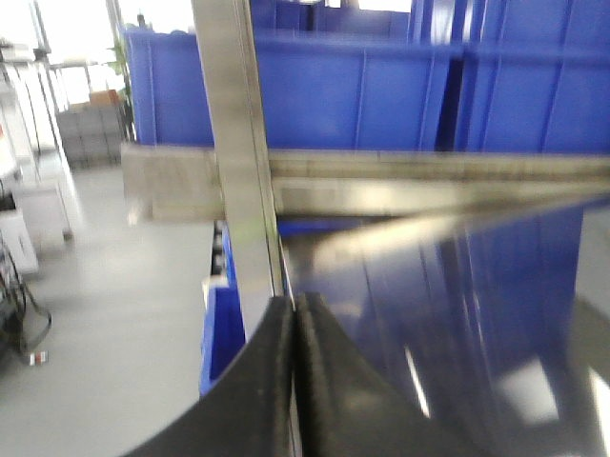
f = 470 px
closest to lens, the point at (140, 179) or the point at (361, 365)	The point at (361, 365)
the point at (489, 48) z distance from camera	68.2 centimetres
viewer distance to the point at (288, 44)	63.2 centimetres
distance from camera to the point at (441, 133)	78.1 centimetres
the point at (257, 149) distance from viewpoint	59.2 centimetres
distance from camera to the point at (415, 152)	72.1 centimetres
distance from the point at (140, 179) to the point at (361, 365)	59.5 centimetres
